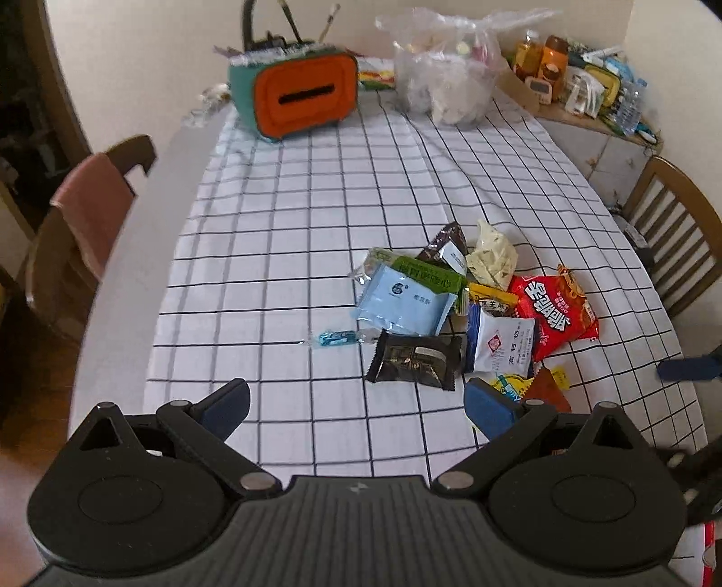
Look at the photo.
The range from the camera to the spot at pixel column 483, row 332 is 291 millimeters.
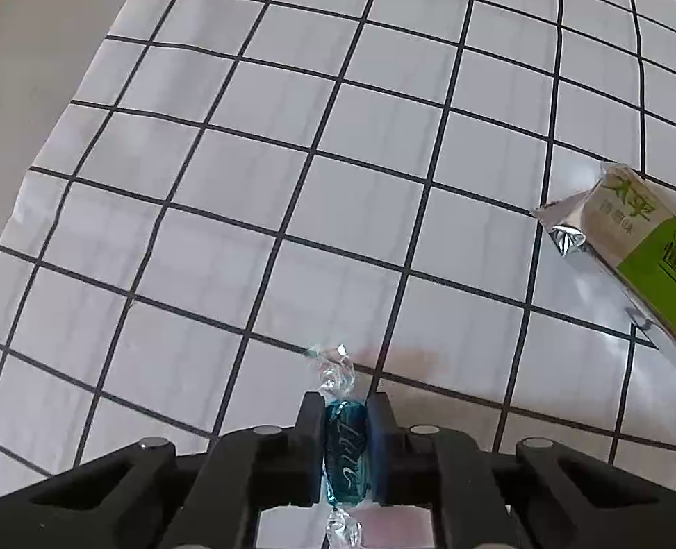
The range from the camera to the spot at pixel column 449, row 448 is 93 millimeters.
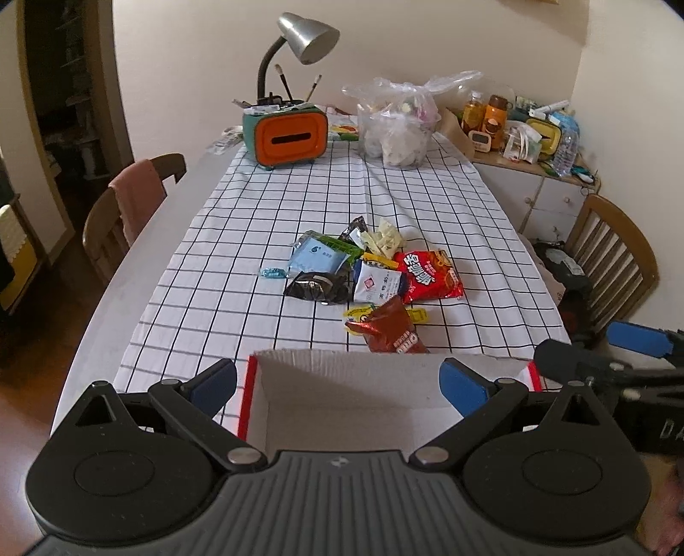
The range from the camera to the spot at pixel column 84, row 164 is 2249 millimeters.
